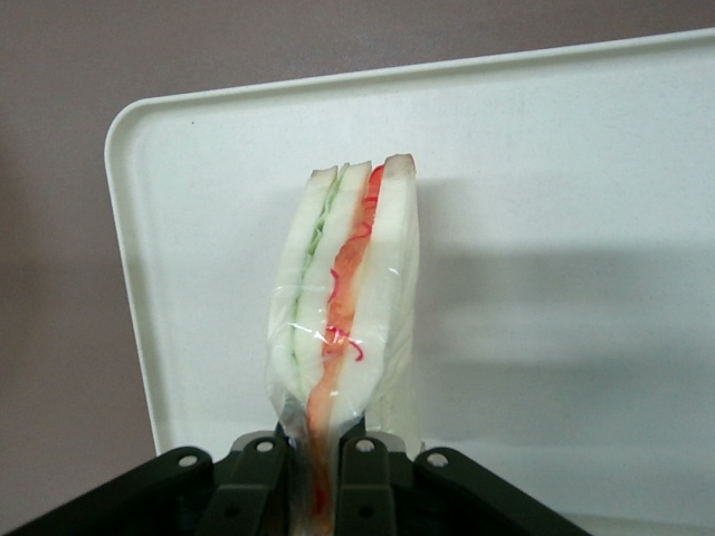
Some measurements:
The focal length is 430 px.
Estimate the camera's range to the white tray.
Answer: 227 mm
